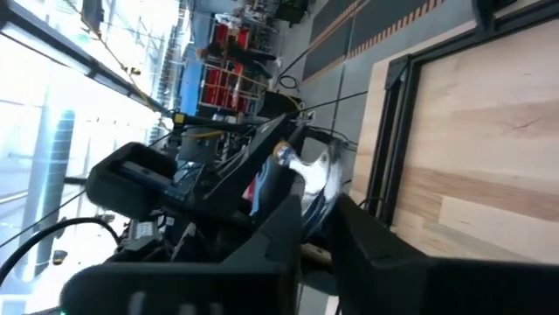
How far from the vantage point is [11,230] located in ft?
9.60

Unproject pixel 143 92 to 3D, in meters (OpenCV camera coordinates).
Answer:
(-2.090, -0.998, 4.229)

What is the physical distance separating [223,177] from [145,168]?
0.05 metres

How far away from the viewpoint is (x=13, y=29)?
1.65 meters

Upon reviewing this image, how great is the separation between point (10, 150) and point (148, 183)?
3.75m

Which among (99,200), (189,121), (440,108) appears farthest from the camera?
(189,121)

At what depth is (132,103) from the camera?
158.63 inches

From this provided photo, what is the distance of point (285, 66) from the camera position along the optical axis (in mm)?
4700

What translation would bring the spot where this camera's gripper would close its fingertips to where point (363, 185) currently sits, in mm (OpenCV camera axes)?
(170, 40, 525)

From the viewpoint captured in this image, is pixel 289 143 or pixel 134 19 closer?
pixel 289 143

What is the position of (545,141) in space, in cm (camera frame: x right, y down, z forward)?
(28.9, -1.9, 30.9)

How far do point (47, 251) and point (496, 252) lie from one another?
433.8 centimetres

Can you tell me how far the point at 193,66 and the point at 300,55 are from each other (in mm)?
1746

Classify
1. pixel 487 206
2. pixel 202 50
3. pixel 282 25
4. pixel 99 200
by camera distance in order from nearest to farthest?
pixel 99 200
pixel 487 206
pixel 202 50
pixel 282 25

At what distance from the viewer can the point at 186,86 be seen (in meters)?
4.52

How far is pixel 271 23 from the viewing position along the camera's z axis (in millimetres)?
5140

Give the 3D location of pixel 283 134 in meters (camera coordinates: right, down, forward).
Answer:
(0.000, -0.015, 0.178)

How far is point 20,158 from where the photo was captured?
9.586ft

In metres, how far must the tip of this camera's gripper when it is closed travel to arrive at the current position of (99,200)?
0.13

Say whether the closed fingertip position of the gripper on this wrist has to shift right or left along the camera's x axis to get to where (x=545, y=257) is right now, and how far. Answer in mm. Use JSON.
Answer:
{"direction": "right", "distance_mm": 261}

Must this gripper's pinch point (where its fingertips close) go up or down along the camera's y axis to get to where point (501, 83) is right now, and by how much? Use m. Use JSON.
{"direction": "up", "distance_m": 0.117}

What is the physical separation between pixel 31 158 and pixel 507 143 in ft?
13.15

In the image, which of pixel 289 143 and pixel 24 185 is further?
pixel 24 185

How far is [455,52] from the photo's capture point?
44.9cm

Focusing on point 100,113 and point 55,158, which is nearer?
point 55,158

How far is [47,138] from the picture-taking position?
3050 mm

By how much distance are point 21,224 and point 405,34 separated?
13.496 feet
